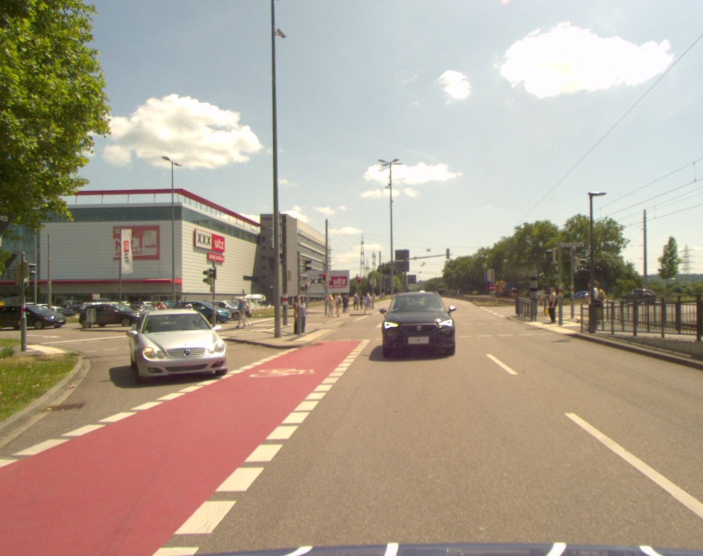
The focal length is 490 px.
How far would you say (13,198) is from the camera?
486 inches

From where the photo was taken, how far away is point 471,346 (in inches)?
588

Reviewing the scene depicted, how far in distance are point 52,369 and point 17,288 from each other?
26.7ft

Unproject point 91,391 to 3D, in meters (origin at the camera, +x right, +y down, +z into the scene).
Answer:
(-5.01, 2.25, 10.09)

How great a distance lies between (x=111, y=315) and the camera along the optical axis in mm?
32175

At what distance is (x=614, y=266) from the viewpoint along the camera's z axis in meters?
74.9

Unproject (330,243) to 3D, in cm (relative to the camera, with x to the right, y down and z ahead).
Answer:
(-246, -472, 6885)

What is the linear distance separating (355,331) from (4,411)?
51.4ft

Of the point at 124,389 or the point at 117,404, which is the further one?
the point at 124,389

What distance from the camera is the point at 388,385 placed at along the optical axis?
9.19 meters

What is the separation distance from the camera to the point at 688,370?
28.4ft

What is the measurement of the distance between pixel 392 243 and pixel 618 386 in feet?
128

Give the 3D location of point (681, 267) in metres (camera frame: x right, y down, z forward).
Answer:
(42.46, -1.41, 59.66)

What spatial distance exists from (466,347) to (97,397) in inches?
383

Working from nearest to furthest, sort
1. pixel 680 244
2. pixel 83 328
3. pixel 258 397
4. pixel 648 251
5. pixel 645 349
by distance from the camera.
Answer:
pixel 258 397
pixel 645 349
pixel 83 328
pixel 680 244
pixel 648 251

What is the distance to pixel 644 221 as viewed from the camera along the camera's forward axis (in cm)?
6417

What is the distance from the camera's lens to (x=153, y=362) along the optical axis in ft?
31.9

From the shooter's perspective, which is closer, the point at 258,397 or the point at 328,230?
the point at 258,397

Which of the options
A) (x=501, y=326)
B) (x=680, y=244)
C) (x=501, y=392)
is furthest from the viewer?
(x=680, y=244)

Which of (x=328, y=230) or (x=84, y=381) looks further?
(x=328, y=230)

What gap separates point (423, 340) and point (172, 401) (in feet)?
20.2

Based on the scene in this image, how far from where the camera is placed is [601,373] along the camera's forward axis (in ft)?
30.8

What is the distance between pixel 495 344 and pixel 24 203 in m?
13.2
